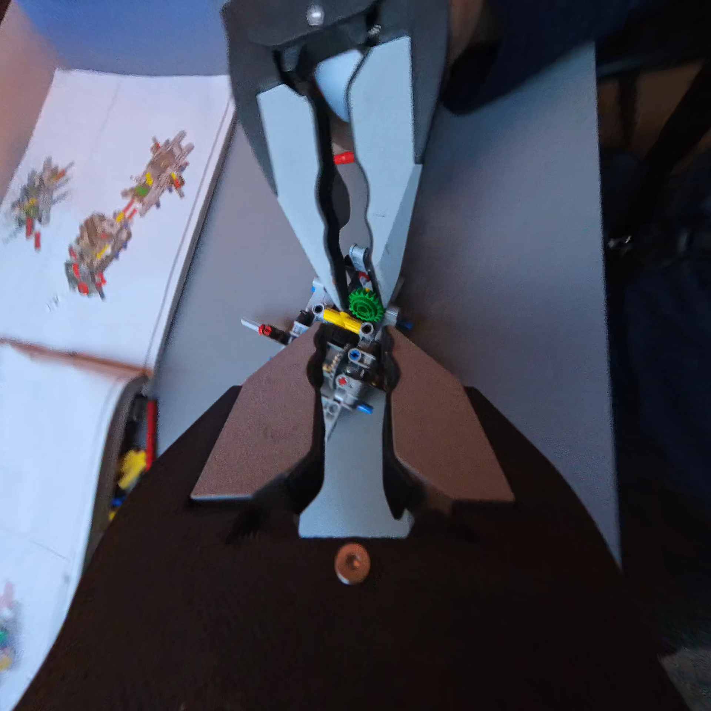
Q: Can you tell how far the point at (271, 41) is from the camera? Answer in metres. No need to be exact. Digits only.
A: 0.12
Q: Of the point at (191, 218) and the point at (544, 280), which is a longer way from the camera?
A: point at (191, 218)
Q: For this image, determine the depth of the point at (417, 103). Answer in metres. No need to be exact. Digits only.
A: 0.11
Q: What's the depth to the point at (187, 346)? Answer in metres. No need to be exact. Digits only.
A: 0.22
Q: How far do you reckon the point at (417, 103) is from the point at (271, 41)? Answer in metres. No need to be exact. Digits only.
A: 0.06
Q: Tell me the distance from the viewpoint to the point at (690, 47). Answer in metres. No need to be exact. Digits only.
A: 0.23
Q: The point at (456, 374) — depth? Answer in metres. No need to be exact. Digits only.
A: 0.18
